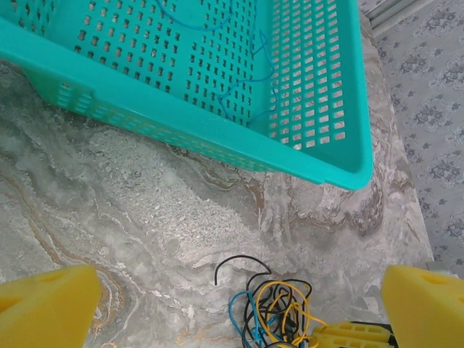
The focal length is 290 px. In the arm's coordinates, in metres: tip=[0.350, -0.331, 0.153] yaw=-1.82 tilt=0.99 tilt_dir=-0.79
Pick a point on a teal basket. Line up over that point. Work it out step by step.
Teal basket: pixel (251, 85)
Going straight down, the gripper lands at: (119, 278)
Error right in the image: about 0.110 m
Error up in the image: about 0.200 m
Image right, in the arm's axes = (cos(yaw), sin(yaw)) = (cos(-1.82), sin(-1.82)) = (-0.247, -0.969)
Image up, in the arm's axes = (-sin(yaw), cos(yaw)) = (0.969, -0.247)
Move = error right * image right + error up * image up = 0.110 * (-0.247, -0.969) + 0.200 * (0.969, -0.247) = (0.167, -0.156) m
Target = tip + move = (0.350, -0.331) + (0.167, -0.156) = (0.517, -0.487) m
Distance to move = sqrt(0.167^2 + (-0.156)^2) = 0.229 m
Already lined up (within 0.02 m)? 0.229 >= 0.02, so no
